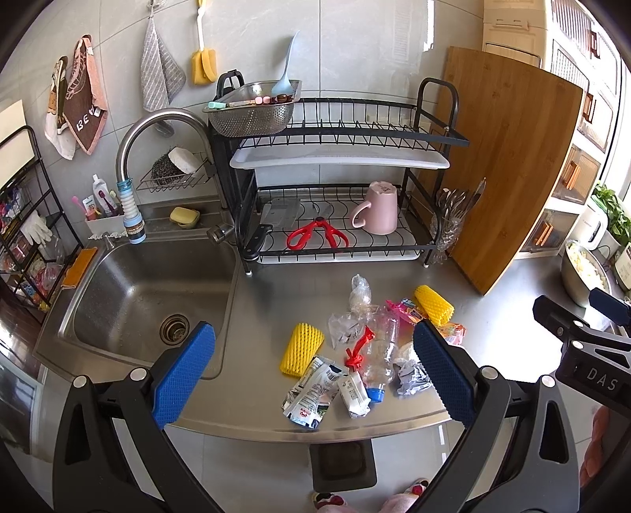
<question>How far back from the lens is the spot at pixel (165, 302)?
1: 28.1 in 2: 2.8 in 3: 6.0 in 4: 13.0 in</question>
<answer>1</answer>
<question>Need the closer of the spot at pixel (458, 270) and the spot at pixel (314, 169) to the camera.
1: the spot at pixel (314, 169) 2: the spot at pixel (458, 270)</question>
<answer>2</answer>
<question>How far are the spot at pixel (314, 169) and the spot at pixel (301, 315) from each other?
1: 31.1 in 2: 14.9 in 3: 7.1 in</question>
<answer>2</answer>
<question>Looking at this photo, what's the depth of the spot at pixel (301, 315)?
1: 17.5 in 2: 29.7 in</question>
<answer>1</answer>
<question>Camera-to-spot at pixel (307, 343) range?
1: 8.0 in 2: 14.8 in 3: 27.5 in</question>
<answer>2</answer>
